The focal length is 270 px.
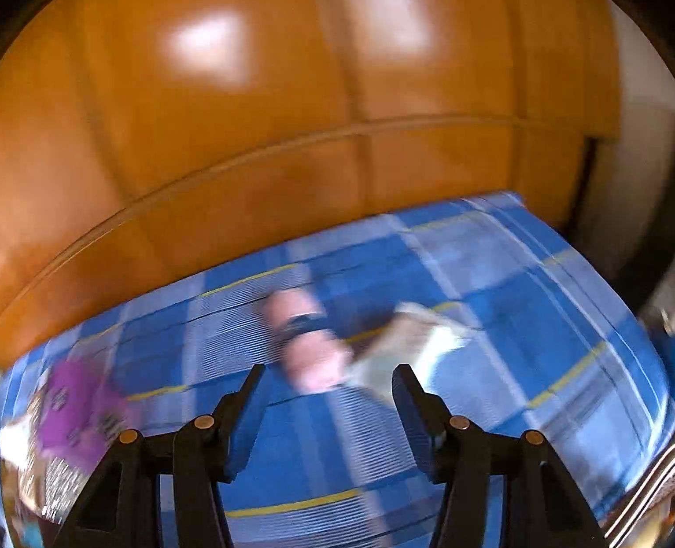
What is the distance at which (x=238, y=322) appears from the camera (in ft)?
1.112

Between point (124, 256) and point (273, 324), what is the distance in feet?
1.096

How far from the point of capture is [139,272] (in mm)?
413

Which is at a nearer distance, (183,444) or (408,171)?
(183,444)

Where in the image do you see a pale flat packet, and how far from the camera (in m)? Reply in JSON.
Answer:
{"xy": [407, 342], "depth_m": 0.240}

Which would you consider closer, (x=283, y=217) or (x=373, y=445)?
(x=373, y=445)

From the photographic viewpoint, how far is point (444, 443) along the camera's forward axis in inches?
2.50

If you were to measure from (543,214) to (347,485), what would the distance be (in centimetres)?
83.2

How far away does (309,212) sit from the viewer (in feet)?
1.498

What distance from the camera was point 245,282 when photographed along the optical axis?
39.6cm

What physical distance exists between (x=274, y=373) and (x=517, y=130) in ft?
2.153

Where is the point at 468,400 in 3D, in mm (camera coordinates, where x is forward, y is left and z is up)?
(220, -129, -119)

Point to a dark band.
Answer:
(301, 325)

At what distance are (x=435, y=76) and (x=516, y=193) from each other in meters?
0.340

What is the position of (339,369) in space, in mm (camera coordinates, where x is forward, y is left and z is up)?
(243, -2, -89)

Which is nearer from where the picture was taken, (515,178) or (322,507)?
(322,507)

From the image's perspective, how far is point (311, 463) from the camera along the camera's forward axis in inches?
7.86

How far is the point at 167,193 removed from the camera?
0.354 meters

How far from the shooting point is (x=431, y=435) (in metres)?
0.065
